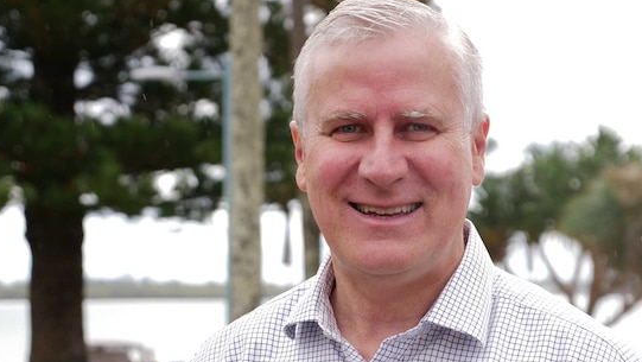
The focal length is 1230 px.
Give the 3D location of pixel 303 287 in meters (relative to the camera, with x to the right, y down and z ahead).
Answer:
(-0.04, 0.22, 2.48)

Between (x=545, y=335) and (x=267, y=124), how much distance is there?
63.1ft

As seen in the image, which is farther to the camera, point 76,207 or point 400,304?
point 76,207

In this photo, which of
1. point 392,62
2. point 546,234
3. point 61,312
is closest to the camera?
point 392,62

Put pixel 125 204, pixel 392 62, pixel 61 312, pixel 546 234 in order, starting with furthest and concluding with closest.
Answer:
pixel 546 234
pixel 61 312
pixel 125 204
pixel 392 62

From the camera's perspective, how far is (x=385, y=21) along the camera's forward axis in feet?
6.97

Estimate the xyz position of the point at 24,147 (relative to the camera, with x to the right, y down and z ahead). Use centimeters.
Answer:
(-461, -52, 1936)

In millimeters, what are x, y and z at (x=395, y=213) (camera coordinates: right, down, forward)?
(132, 56, 2158)

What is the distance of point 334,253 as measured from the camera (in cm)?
225

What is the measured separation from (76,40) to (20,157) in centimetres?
229

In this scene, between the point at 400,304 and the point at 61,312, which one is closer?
the point at 400,304

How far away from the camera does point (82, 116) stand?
20972 millimetres

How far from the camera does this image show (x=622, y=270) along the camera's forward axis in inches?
704

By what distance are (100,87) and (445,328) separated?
20502 millimetres

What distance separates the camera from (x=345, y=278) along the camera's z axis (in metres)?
2.28

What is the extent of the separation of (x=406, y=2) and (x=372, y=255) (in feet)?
1.48

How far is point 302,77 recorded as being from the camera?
2.24m

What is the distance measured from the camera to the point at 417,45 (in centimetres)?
212

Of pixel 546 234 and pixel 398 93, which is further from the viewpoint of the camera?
pixel 546 234

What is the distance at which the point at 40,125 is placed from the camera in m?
19.2

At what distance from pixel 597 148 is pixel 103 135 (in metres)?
39.6

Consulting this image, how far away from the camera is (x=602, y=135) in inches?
2221

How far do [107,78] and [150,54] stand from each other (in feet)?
2.91
